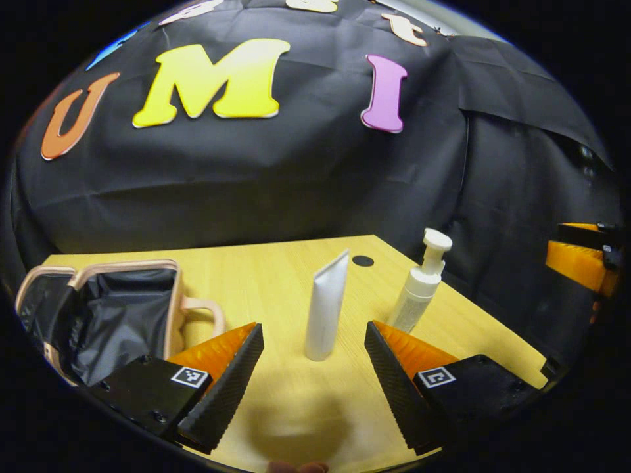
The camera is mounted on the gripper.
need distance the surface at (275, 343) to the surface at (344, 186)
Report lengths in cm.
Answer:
A string stretched from the surface at (275, 343) to the surface at (344, 186) would measure 43.6 centimeters.
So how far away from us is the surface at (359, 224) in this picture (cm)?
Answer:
From the lens, the surface at (359, 224) is about 60.0 centimeters away.
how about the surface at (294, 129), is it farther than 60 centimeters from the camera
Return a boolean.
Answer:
false
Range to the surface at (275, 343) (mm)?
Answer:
The surface at (275, 343) lies at roughly 246 millimeters from the camera.
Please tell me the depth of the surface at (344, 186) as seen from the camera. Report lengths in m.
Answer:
From the viewpoint of this photo, the surface at (344, 186) is 0.521 meters away.
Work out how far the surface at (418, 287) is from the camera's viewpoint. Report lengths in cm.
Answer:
From where the picture was taken, the surface at (418, 287) is about 21.3 centimeters away.
